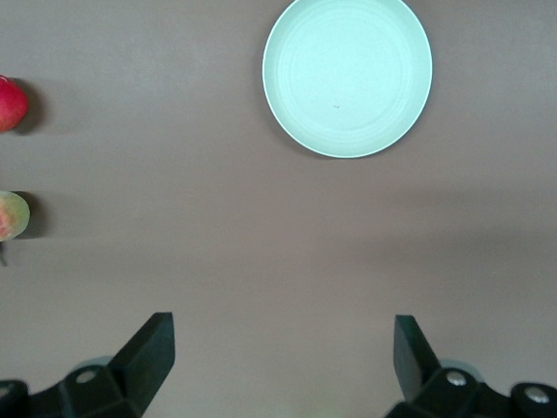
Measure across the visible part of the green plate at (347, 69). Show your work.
Physical size ≈ 22.7 cm
Opposite edges: (262, 69), (432, 69)
Size in pixels = 432 − 262 = 170 px
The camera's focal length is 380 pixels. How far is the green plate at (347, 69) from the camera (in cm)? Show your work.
Depth = focal length × physical size ÷ size in pixels = 380 × 22.7 ÷ 170 = 50.7 cm
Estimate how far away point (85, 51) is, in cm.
51.2
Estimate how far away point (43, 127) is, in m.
0.531
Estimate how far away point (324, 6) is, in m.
0.496
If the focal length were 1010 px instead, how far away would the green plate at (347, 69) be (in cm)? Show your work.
Depth = focal length × physical size ÷ size in pixels = 1010 × 22.7 ÷ 170 = 134.9 cm
